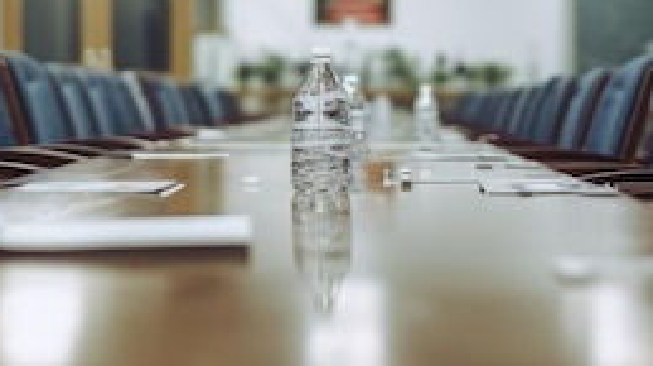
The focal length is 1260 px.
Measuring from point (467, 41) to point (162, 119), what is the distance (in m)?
5.70

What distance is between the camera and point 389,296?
32.7 inches

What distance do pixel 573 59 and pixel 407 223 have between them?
411 inches

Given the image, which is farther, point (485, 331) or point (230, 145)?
point (230, 145)

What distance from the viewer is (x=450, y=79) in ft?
37.6

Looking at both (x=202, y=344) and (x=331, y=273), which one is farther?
(x=331, y=273)

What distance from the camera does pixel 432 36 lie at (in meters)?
11.7

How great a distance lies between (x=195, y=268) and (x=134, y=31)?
10.4 m

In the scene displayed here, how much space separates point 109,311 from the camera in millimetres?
750

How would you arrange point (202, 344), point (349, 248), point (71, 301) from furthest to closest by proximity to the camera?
point (349, 248) > point (71, 301) > point (202, 344)

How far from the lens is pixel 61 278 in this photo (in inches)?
34.4

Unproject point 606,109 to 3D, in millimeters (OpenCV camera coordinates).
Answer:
(890, -234, 4059)

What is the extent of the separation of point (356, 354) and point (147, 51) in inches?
419

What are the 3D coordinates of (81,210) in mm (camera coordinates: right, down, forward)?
(-281, 32, 1446)

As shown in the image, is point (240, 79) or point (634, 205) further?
point (240, 79)

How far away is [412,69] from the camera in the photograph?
1153 centimetres

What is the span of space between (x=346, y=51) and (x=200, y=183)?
9756mm

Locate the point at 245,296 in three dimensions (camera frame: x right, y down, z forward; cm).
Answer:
(-5, 7, 81)

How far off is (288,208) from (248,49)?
1035cm

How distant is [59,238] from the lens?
103 centimetres

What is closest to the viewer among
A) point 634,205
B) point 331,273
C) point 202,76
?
point 331,273

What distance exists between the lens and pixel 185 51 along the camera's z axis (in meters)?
11.0

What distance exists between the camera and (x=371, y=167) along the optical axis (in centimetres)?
247
